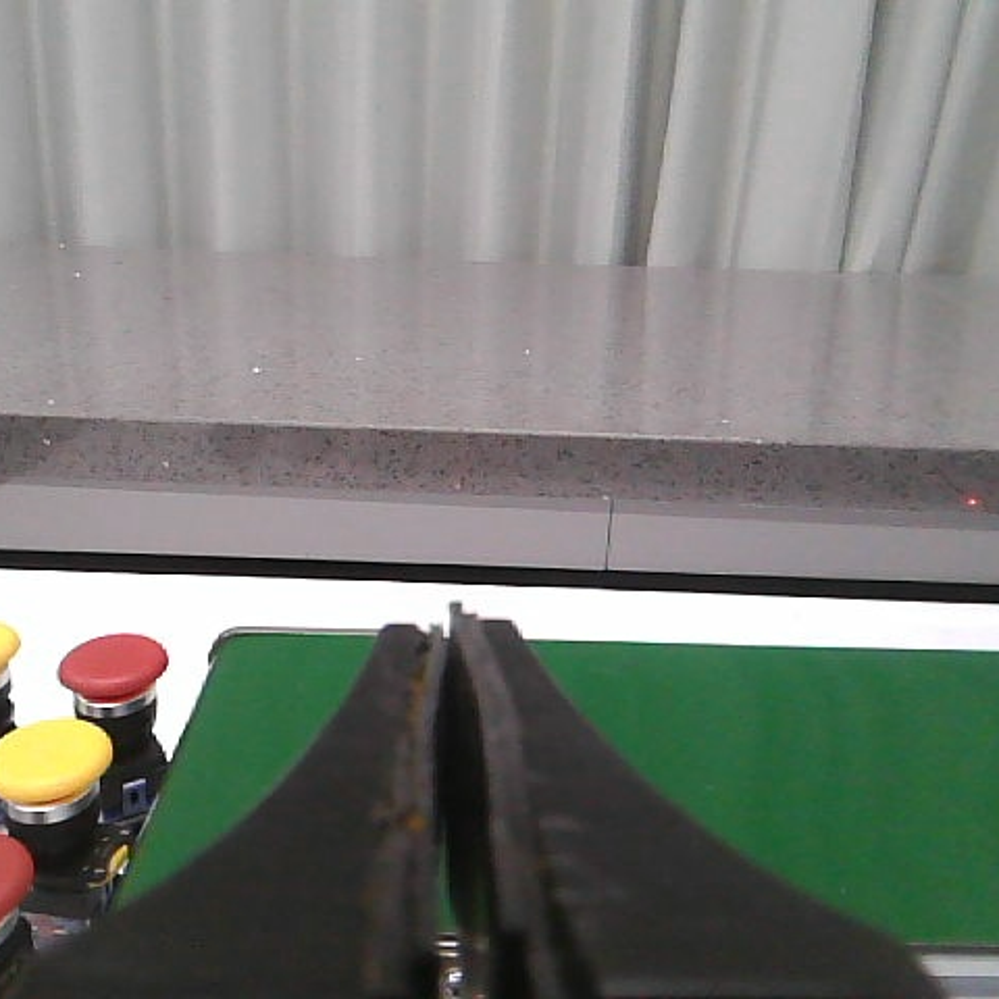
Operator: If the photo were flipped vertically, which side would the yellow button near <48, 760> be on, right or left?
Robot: left
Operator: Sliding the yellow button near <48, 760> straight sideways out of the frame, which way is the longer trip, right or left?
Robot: right
